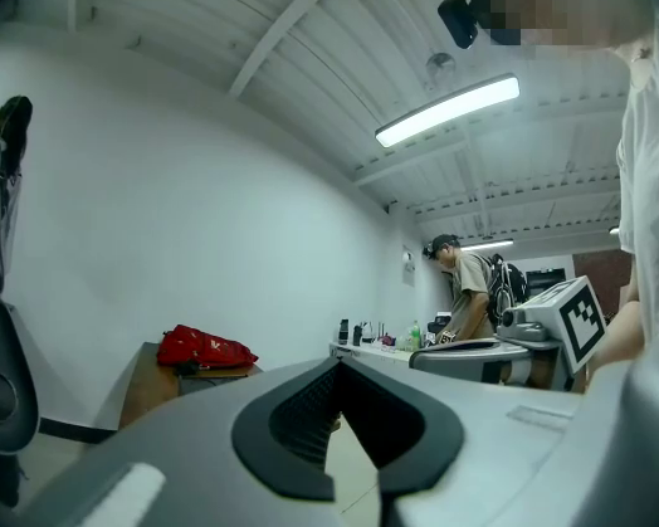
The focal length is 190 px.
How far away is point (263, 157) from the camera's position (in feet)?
4.89

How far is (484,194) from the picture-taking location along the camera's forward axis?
2.21 metres

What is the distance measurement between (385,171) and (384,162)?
0.375 ft

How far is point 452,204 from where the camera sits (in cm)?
291.8

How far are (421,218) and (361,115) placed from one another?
234.3 centimetres

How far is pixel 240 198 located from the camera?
52.46 inches

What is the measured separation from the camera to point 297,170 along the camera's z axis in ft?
5.79

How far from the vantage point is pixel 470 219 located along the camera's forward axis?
127.91 inches

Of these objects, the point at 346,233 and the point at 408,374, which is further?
the point at 346,233

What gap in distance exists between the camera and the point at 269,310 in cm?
142.8

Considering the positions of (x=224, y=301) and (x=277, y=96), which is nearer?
(x=224, y=301)

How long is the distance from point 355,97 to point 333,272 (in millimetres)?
1741

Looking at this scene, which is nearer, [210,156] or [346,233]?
[210,156]

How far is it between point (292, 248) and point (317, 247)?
302 mm

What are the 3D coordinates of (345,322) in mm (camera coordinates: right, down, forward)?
(156, 589, 1827)

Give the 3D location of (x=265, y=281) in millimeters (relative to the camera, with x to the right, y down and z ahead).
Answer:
(-495, 136, 1434)

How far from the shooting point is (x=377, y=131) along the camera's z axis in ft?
4.64
